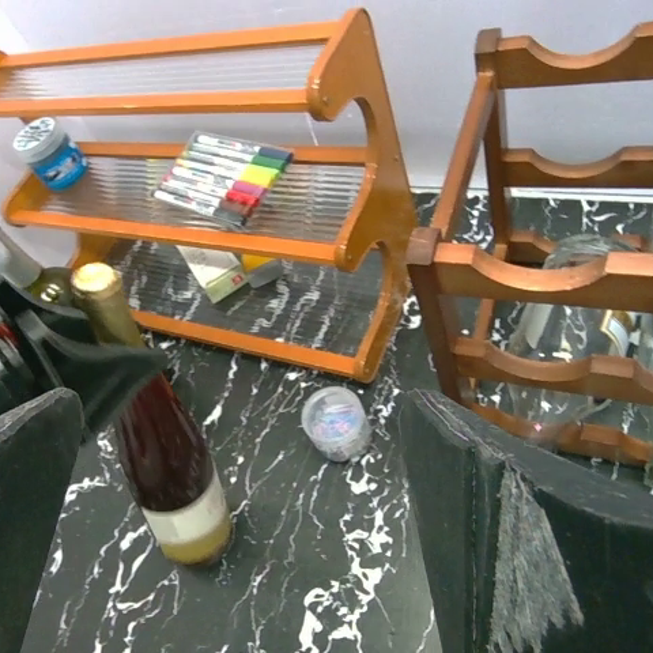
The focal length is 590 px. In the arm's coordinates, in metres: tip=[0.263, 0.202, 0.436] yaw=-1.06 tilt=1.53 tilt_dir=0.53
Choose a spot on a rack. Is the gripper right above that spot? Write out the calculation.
Rack: at (633, 282)
Where the gripper would land: below the picture
Error right in the picture ≈ 0.150 m
Error up in the picture ≈ 0.130 m
Picture right, in the arm's axes = (cos(yaw), sin(yaw)) = (cos(-1.06), sin(-1.06)) = (0.489, -0.872)
Picture up, in the arm's axes = (-sin(yaw), cos(yaw)) = (0.872, 0.489)
Move = error right · picture right + error up · picture up = 0.150 · (0.489, -0.872) + 0.130 · (0.872, 0.489) = (0.187, -0.067) m
New position = tip + move = (0.263, 0.202) + (0.187, -0.067) = (0.450, 0.135) m
Distance to move = √(0.187² + (-0.067)²) = 0.199 m
Lined up (within 0.02 m)? 0.199 ≥ 0.02, so no
